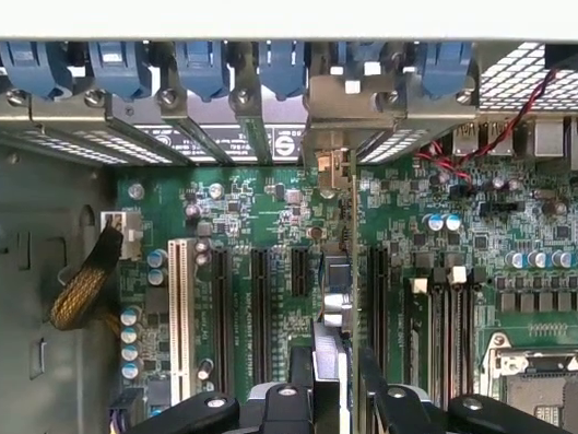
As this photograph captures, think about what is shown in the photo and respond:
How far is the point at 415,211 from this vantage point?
0.23 meters

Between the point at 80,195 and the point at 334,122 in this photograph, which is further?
the point at 80,195

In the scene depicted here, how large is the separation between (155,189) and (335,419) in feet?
0.51

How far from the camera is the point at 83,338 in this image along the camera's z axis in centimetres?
20.2

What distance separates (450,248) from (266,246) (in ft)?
0.33

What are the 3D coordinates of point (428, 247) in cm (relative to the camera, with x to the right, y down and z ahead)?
(7.5, 1.6, 22.9)

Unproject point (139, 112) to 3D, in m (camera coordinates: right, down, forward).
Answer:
(-0.043, -0.030, 0.126)

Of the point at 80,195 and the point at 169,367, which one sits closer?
the point at 80,195

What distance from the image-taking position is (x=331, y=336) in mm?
144

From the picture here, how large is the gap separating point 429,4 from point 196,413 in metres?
0.10

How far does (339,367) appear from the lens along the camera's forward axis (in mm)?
126

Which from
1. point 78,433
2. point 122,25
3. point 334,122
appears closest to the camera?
point 122,25

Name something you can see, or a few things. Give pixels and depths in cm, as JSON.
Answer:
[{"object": "green motherboard", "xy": [475, 212], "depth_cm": 22.9}, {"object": "gpu", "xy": [351, 289], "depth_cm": 14.2}]

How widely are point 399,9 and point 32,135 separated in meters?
0.12

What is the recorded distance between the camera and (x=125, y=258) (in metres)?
0.23

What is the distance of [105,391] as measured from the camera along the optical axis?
221 millimetres

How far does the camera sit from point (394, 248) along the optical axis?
229mm

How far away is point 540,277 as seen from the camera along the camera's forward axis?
22.8 centimetres
